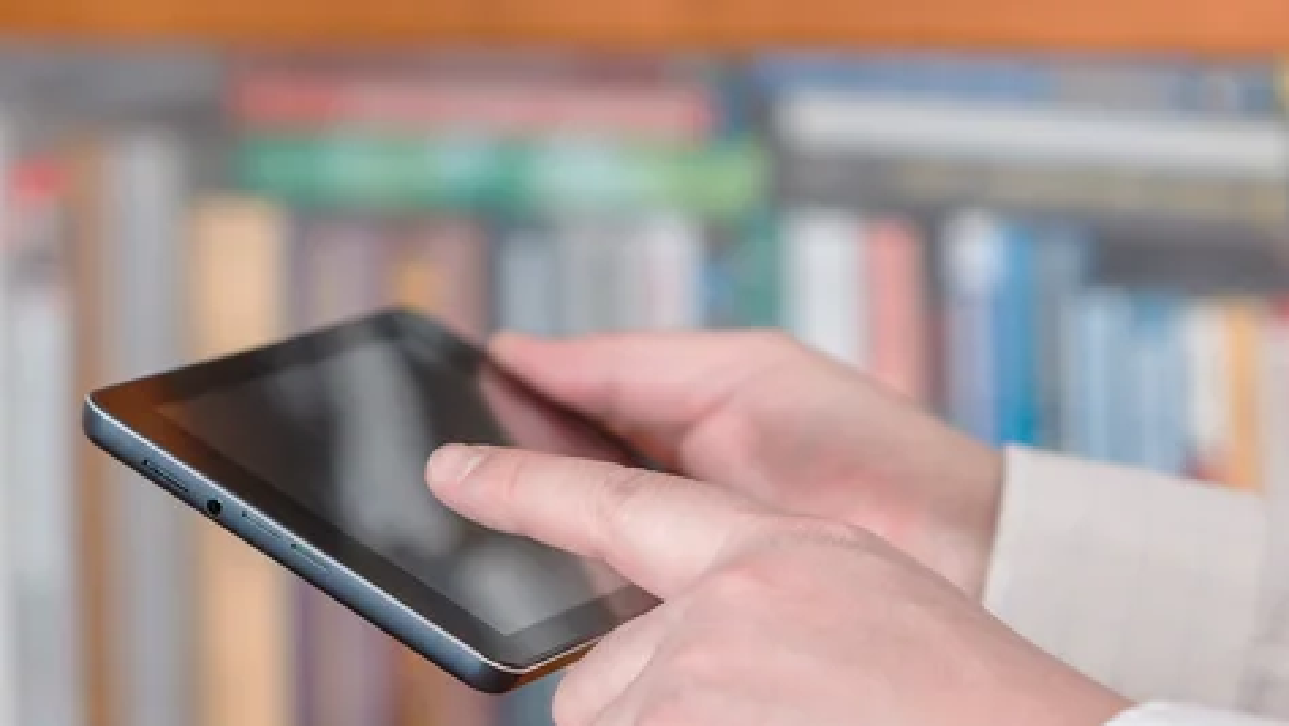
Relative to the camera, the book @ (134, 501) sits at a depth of 4 ft.
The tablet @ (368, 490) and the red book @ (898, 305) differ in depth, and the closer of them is the tablet.
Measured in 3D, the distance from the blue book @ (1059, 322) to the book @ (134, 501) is 1 ft.
